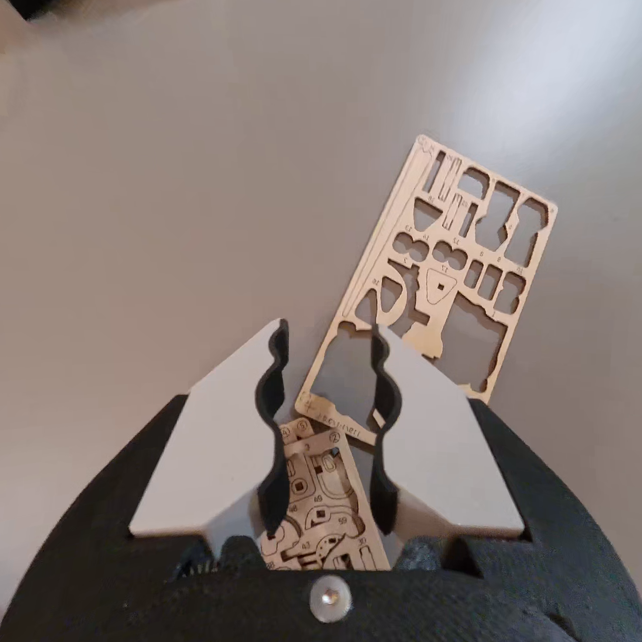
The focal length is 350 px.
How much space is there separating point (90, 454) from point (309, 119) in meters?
0.199

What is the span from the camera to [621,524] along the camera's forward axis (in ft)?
0.550

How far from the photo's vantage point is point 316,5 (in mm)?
221

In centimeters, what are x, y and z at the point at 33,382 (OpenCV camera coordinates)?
(-12.8, 2.9, 16.0)

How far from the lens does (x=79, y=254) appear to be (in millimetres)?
176

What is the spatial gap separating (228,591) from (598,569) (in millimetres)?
59

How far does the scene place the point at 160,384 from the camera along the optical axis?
0.165m

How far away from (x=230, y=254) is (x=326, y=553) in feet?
0.485

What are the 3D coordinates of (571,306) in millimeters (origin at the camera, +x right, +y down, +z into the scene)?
(141, -6, 194)

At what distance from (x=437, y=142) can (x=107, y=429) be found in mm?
225

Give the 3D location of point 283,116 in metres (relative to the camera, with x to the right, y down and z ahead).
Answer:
(-0.019, -0.106, 0.203)

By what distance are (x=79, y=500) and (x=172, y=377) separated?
10.2 cm

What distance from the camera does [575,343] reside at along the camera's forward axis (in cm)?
18.9

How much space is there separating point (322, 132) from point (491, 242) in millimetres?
110

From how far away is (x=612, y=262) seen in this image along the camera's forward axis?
0.663ft

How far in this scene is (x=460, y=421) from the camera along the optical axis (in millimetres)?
82

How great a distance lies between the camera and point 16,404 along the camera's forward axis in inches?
6.21

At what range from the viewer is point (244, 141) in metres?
0.198
